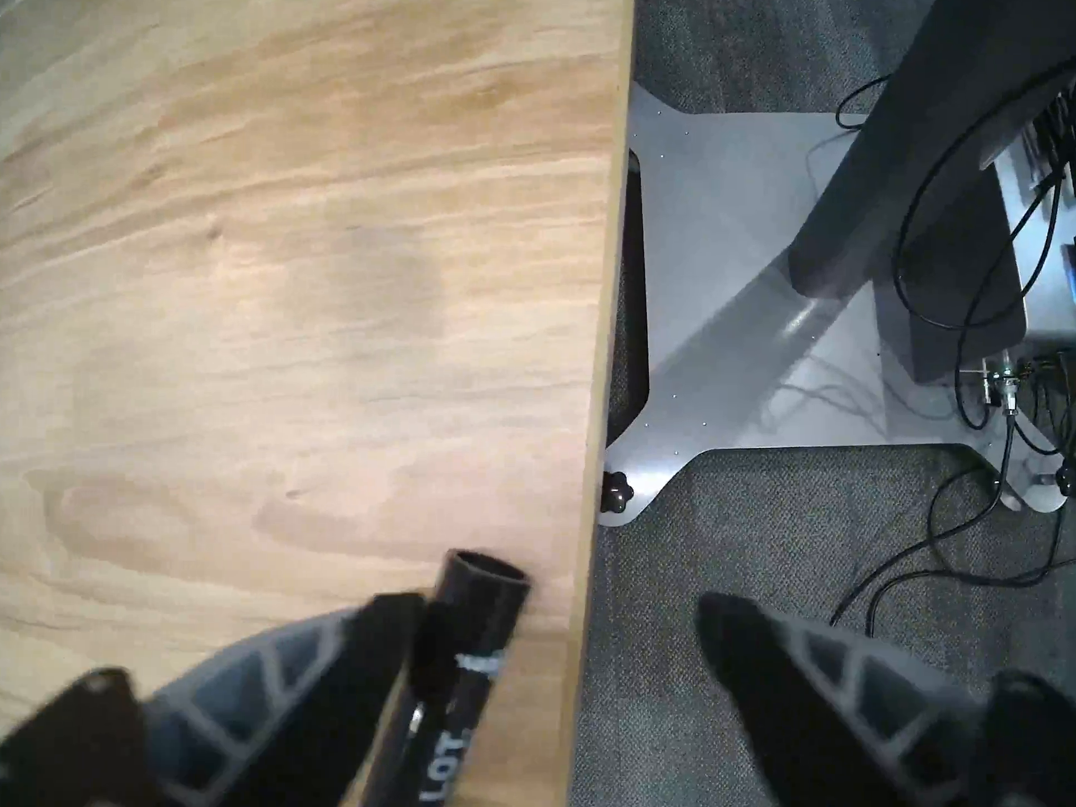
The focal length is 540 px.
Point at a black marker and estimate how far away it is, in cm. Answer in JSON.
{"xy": [427, 759], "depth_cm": 10.3}
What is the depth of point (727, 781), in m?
0.803
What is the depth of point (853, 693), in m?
0.076
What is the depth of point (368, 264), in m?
0.132
